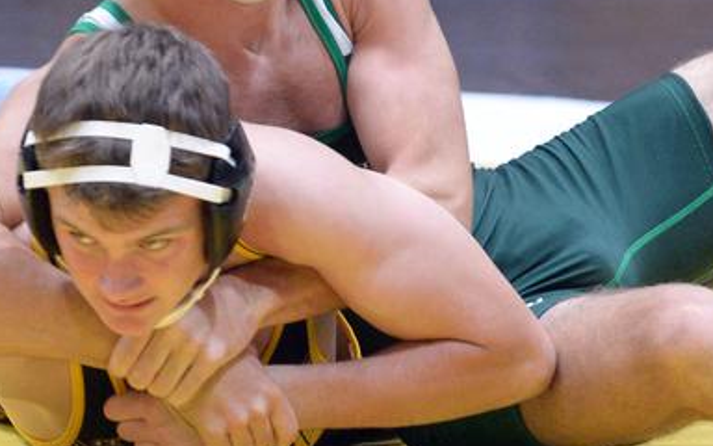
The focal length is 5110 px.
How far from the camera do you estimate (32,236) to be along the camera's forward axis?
195 inches

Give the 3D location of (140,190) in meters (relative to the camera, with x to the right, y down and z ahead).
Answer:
(-0.19, -0.03, 4.59)

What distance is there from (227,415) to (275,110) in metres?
0.73

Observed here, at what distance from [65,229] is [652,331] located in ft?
2.21

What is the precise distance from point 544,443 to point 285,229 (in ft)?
1.70

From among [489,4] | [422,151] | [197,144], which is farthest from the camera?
[489,4]

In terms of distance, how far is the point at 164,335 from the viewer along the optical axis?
491cm

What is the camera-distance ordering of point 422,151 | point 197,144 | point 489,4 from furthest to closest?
point 489,4
point 422,151
point 197,144

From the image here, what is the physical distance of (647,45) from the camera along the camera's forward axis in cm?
1146

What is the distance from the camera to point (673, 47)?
11416 mm

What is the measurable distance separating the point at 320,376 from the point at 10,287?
36 centimetres

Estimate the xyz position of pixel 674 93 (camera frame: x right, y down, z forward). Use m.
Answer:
(0.38, -0.15, 6.03)

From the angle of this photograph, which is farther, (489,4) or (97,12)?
(489,4)

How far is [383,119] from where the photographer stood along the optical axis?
560 cm

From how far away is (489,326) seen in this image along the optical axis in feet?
16.6

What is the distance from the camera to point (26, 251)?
5062mm

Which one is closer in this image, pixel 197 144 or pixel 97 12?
pixel 197 144

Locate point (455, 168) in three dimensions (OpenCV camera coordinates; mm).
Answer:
(108, -60, 5549)

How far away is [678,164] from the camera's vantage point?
5904mm

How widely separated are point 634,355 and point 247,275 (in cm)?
39

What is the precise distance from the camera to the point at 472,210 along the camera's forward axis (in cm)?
567

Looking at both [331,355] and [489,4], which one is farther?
[489,4]

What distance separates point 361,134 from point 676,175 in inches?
17.3
